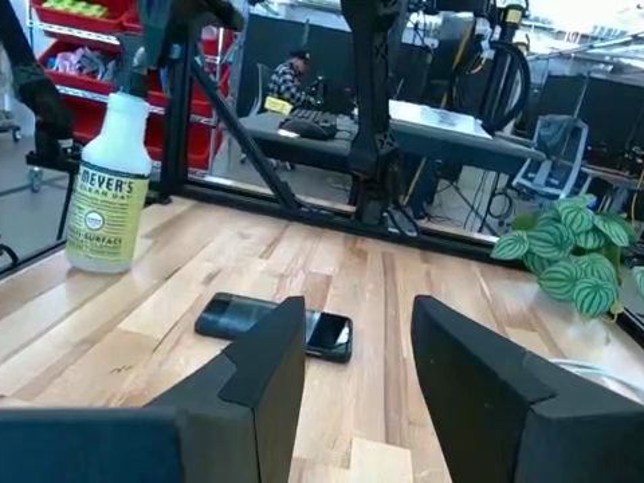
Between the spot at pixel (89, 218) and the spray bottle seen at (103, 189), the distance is three centimetres.
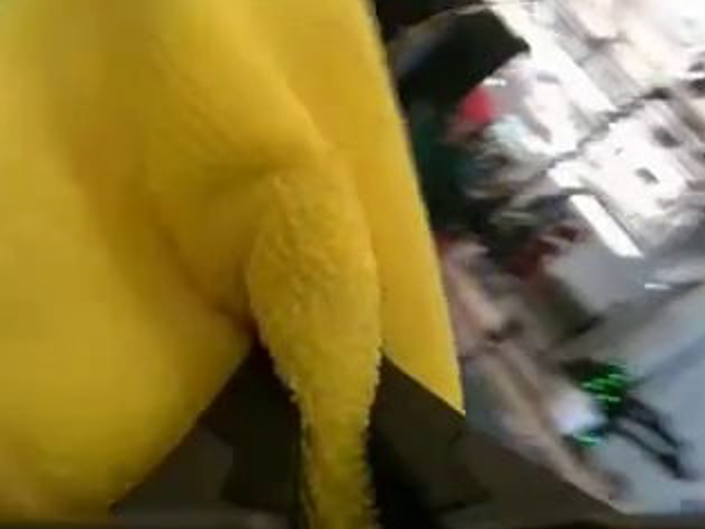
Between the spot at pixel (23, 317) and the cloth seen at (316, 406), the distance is five centimetres.
